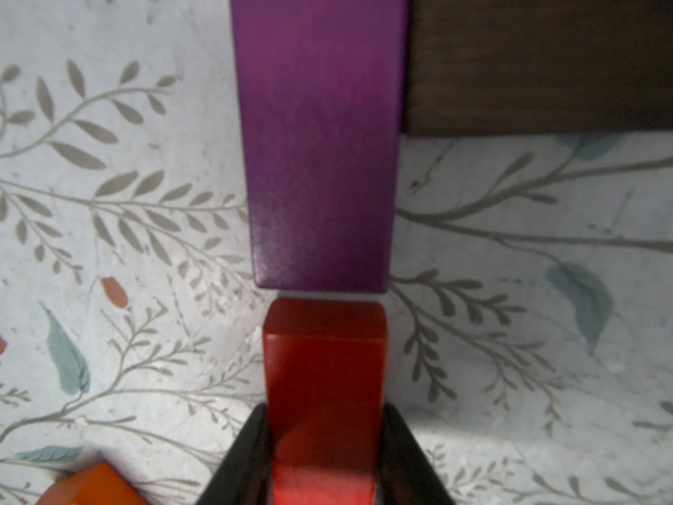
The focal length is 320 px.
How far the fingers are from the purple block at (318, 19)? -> The fingertips are 3.7 in from the purple block at (318, 19).
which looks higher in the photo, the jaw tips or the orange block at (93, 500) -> The jaw tips are higher in the photo.
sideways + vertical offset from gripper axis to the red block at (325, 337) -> Go 0.1 in left and 1.5 in up.
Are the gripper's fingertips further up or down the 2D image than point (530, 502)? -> In the 2D image, the gripper's fingertips appear further up.
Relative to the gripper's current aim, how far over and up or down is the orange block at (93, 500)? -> The offset is 3.1 in left and 1.2 in down.
